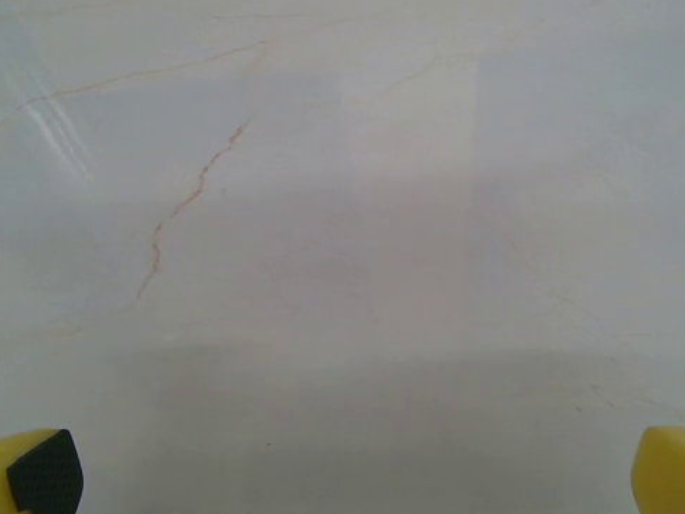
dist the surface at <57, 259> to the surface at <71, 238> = 1.1 cm
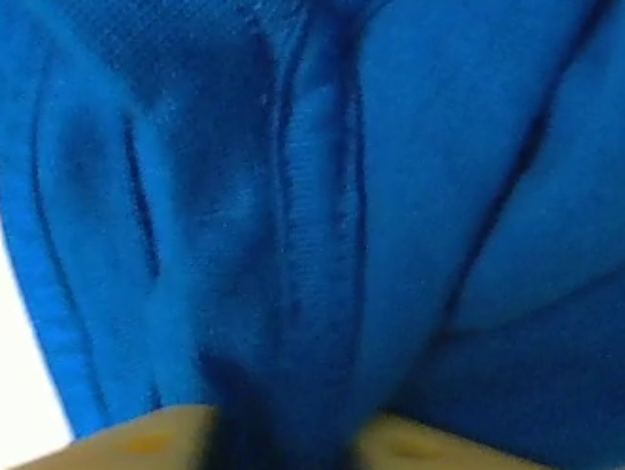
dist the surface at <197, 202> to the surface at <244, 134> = 0.9 cm
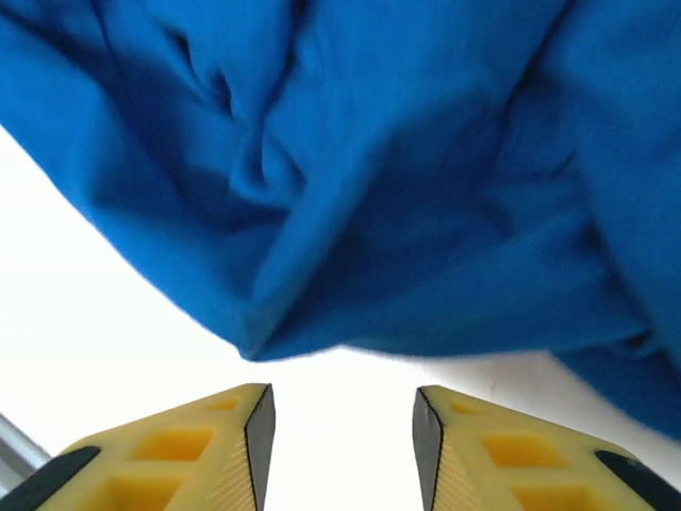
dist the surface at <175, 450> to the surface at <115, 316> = 14.7 cm
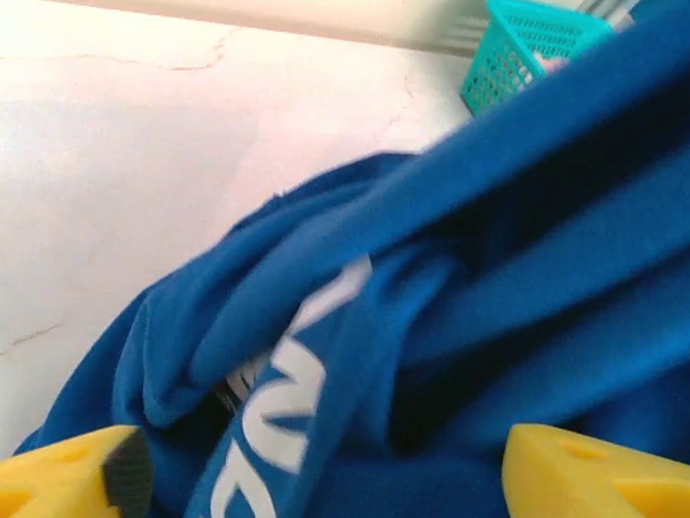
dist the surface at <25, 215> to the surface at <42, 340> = 8.2 cm
